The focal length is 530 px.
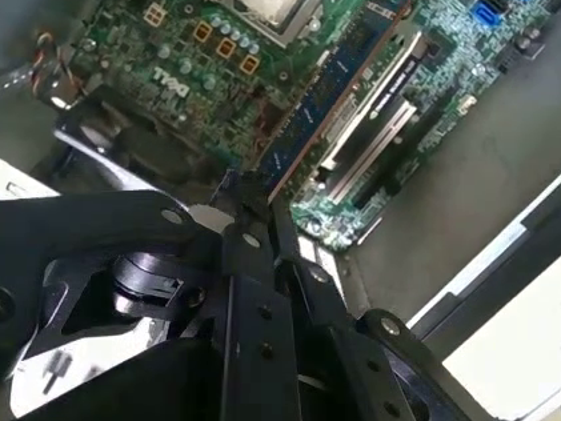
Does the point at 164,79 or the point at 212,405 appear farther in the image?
the point at 164,79

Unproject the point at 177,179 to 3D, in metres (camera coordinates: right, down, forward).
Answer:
(-0.052, -0.016, 0.265)

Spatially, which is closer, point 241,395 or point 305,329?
point 241,395

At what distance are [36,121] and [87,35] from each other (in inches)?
4.00

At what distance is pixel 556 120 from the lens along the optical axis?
0.297 metres

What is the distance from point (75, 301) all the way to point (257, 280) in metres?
0.037

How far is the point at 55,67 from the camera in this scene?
304mm

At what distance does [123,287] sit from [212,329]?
0.023 meters

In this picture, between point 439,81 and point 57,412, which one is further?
point 439,81

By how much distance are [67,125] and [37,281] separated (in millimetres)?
176

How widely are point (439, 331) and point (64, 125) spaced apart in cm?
20.3

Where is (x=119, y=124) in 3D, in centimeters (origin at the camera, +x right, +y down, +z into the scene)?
(-8.5, -4.5, 27.4)

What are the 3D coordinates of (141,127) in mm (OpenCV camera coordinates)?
(-78, -46, 291)

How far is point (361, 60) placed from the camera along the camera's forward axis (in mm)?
150

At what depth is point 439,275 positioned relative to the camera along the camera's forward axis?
31.0 centimetres

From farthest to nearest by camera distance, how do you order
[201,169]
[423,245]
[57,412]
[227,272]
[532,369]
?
[532,369], [423,245], [201,169], [227,272], [57,412]

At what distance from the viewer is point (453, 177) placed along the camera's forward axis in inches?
13.84

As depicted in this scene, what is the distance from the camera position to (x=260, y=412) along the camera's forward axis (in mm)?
69

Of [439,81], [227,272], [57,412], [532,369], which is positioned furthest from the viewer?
[532,369]

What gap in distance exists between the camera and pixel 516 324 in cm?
48.2

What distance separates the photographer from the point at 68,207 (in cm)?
9.4

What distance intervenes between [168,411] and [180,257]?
0.142ft

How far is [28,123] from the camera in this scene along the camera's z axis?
0.854 ft
